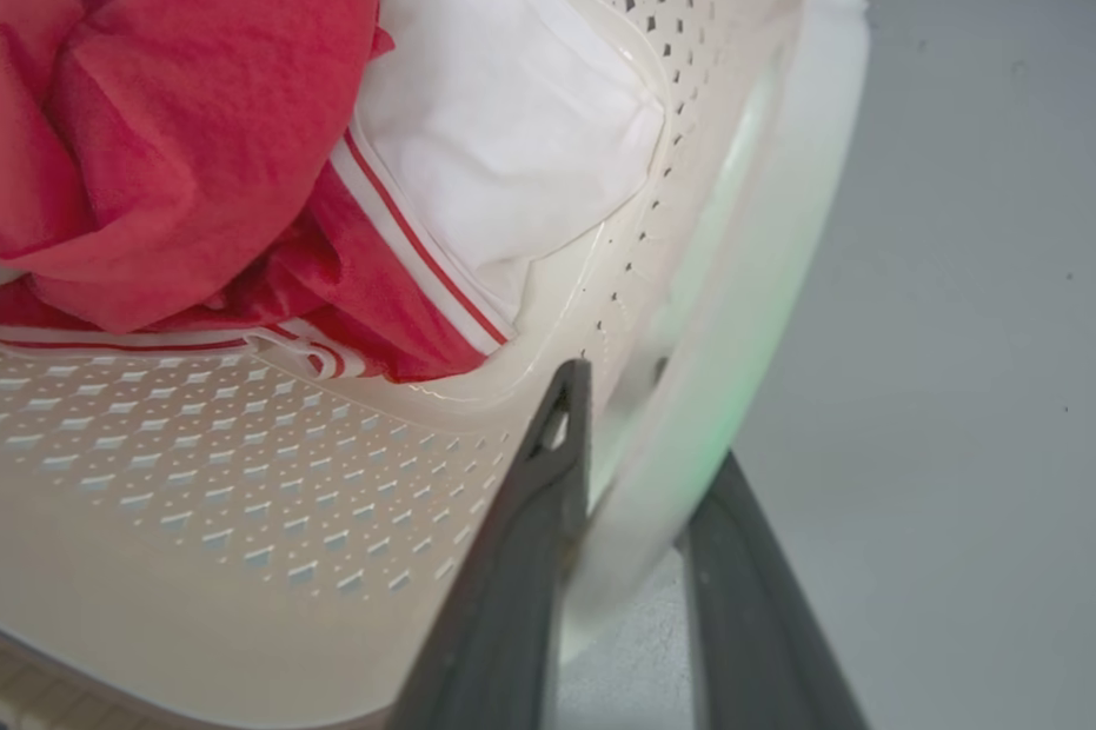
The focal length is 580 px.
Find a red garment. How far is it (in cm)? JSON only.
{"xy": [173, 40], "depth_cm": 16.9}
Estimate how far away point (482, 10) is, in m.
0.225
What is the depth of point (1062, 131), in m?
0.242
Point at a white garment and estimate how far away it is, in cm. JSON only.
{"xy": [482, 111], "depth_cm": 22.3}
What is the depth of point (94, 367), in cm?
20.4
